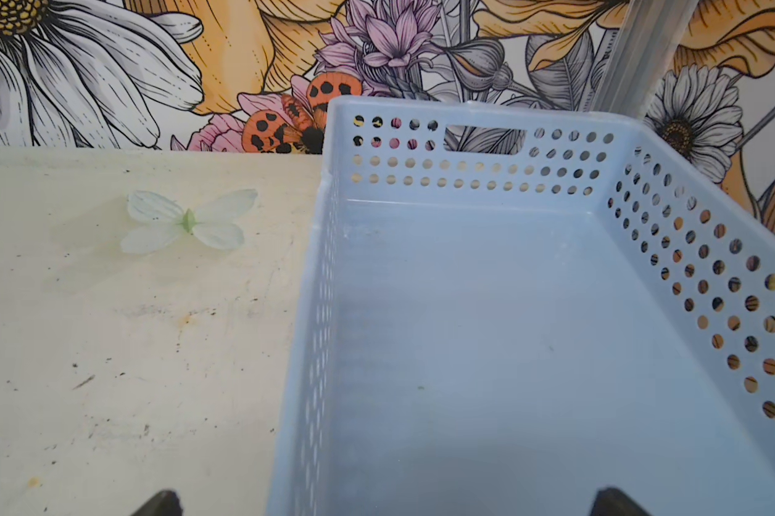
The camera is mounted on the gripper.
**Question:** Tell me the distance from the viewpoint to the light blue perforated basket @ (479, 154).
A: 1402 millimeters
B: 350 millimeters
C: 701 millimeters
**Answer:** B: 350 millimeters

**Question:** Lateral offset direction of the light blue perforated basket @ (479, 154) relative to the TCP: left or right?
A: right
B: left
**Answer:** A: right

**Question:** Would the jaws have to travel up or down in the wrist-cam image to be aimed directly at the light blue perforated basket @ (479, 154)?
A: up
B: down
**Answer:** A: up

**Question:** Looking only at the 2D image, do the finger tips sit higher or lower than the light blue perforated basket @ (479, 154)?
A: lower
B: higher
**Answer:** A: lower

